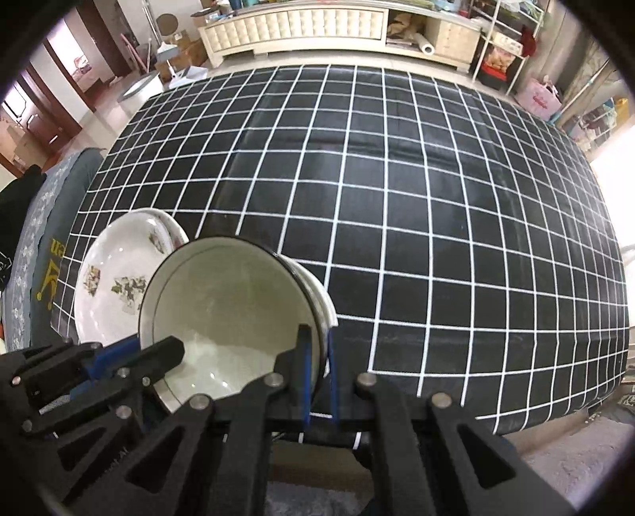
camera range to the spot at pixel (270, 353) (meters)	0.137
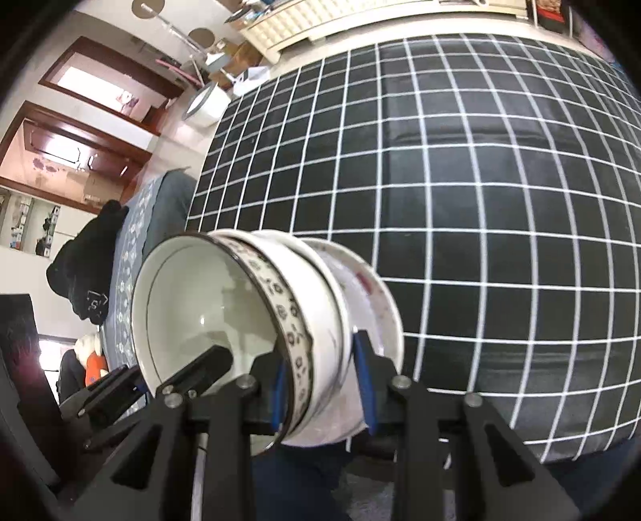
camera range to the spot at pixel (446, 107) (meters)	0.204
